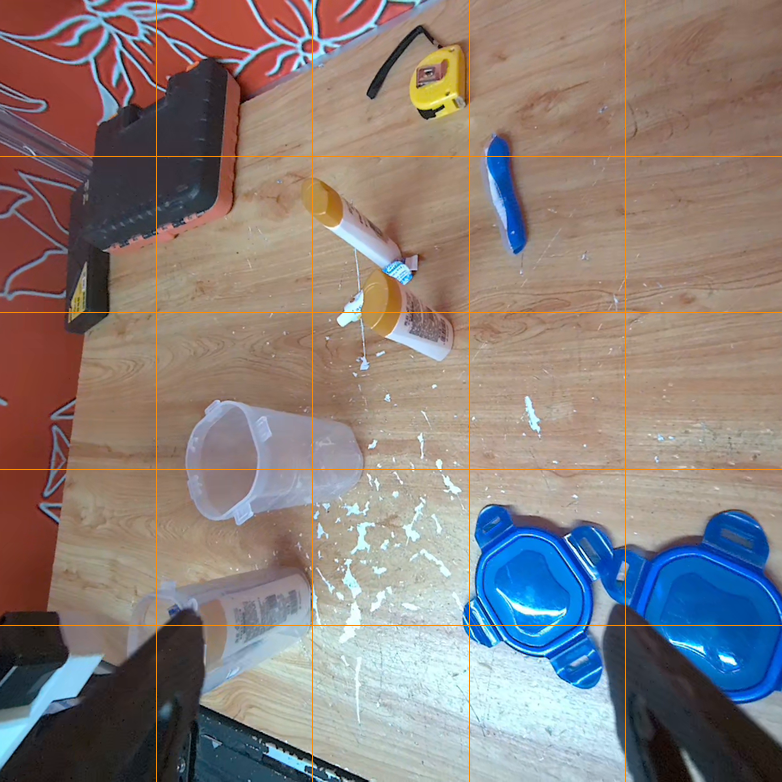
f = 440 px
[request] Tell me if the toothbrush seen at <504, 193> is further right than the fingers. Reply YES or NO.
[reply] YES
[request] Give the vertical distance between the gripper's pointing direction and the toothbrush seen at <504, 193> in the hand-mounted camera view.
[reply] 0.054 m up
